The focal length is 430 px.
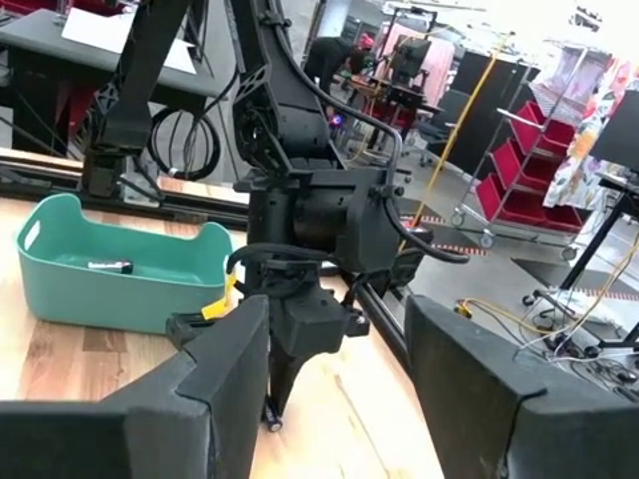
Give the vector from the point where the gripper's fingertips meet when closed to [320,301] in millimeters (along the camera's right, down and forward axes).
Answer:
(-4, 30, 234)

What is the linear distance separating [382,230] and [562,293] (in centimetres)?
311.7

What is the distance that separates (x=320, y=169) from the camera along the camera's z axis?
1.166ft

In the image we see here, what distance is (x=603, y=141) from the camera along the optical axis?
2.710 meters

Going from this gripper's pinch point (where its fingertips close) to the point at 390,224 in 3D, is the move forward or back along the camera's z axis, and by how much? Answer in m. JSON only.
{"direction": "forward", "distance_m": 0.210}

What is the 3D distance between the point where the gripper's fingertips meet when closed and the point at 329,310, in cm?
22.7

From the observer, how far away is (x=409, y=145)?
518.5 centimetres

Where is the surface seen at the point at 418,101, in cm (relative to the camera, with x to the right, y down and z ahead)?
(103.3, -144.9, 462.2)

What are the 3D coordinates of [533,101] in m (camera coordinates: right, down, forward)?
(1.716, -1.112, 3.586)

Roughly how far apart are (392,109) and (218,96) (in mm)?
4106

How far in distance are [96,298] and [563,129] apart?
12.887ft

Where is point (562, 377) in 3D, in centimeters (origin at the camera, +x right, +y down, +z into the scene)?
(3.6, 2.1, 6.6)

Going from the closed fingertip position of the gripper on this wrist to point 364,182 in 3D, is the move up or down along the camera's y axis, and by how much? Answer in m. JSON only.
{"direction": "up", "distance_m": 0.060}

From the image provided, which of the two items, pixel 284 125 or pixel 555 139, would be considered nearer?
pixel 284 125

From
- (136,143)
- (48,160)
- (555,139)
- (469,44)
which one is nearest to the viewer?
(136,143)

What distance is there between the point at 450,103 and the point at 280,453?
5186 mm

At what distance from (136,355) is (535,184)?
152.22 inches

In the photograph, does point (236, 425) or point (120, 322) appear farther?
point (120, 322)

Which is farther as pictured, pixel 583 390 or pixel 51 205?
pixel 51 205

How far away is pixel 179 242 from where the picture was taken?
0.521 metres

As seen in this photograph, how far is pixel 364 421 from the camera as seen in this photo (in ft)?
1.416

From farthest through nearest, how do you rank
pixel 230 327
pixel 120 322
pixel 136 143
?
pixel 136 143
pixel 120 322
pixel 230 327

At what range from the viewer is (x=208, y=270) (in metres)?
0.521

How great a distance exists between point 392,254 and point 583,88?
3913 mm

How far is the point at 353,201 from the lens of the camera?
30.9 cm

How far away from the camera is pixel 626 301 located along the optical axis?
11.388ft

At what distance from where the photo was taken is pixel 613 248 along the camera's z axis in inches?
145.45
